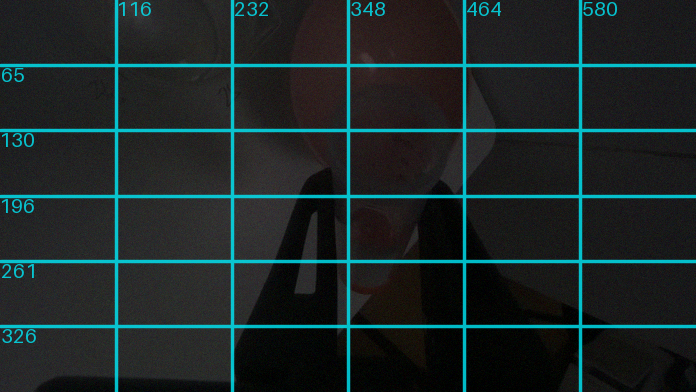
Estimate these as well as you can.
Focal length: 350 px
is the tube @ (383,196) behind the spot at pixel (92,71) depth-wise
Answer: no
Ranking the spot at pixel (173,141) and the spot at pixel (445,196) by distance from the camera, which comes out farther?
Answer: spot at pixel (173,141)
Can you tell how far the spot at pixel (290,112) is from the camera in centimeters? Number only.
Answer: 28.4
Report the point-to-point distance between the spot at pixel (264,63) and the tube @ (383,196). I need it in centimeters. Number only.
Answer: 20.7
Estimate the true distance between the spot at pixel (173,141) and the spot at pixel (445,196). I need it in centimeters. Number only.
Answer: 21.0
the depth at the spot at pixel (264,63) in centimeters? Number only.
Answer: 26.6
